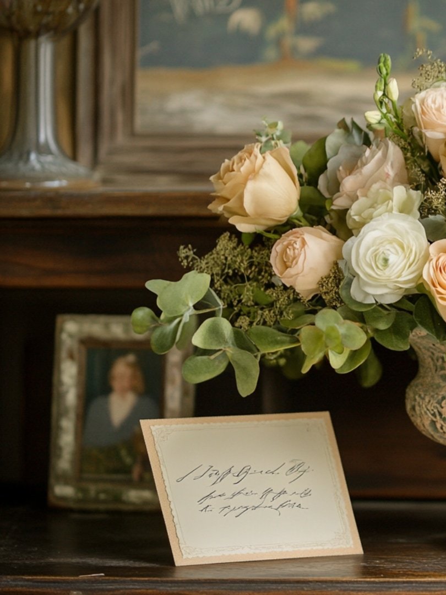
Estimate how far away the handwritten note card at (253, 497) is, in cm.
188.7
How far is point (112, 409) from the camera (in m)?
2.041
